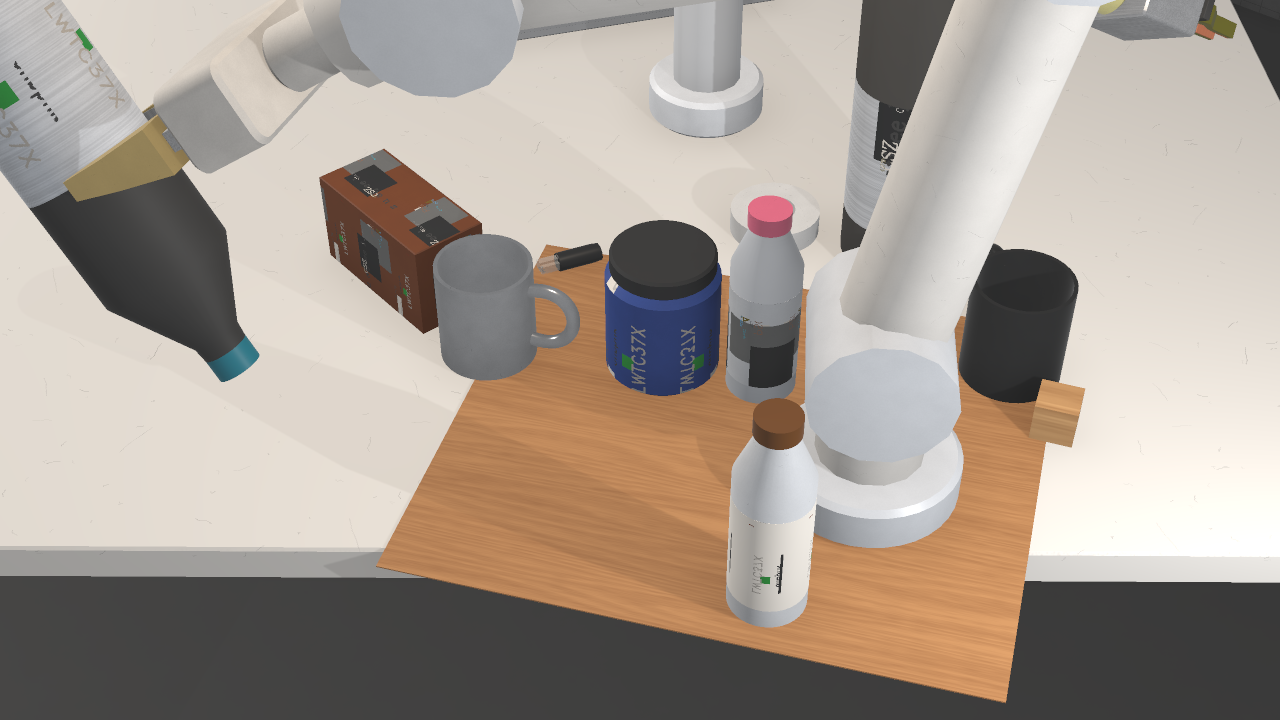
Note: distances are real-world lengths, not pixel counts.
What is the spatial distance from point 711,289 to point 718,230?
8.01 inches

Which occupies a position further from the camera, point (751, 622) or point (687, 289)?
point (687, 289)

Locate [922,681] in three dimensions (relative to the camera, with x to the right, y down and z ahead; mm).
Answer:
(171, 194, 1057)

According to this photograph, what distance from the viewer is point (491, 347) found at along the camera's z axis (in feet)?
4.077

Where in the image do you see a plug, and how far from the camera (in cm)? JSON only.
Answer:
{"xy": [570, 258], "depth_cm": 135.2}

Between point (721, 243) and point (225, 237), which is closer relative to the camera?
point (225, 237)

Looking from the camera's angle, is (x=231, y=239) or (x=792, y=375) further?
(x=231, y=239)

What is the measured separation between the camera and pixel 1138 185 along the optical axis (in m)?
1.446

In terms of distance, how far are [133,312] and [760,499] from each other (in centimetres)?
39.6

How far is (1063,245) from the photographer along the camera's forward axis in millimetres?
1385

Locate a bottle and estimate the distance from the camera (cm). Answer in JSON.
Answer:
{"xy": [764, 304], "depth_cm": 118.4}

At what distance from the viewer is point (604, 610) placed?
1099 millimetres

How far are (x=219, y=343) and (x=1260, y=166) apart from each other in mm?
882

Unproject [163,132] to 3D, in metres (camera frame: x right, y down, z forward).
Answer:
(-0.263, -0.126, 0.965)

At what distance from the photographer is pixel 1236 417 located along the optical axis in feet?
4.048

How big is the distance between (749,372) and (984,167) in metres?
0.308

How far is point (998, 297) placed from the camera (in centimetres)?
126.9

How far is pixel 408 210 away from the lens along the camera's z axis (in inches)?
50.92

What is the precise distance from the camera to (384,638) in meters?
2.258
